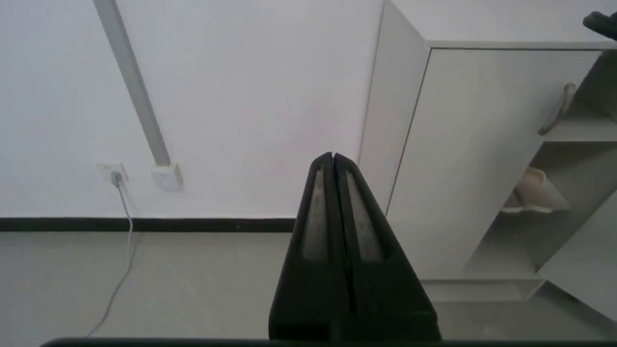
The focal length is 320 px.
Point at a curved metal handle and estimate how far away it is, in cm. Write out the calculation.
Position in the image: (571, 87)
Opposite edges: (545, 134), (574, 84)
Size in pixels = √((574 - 545)² + (134 - 84)²) = 58 px
True size ≈ 7.8 cm
Distance from the camera = focal length · true size / size in pixels = 320 · 7.8 / 58 = 43.0 cm
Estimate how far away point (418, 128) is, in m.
0.465
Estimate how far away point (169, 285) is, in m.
0.896
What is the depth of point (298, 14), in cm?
60.6
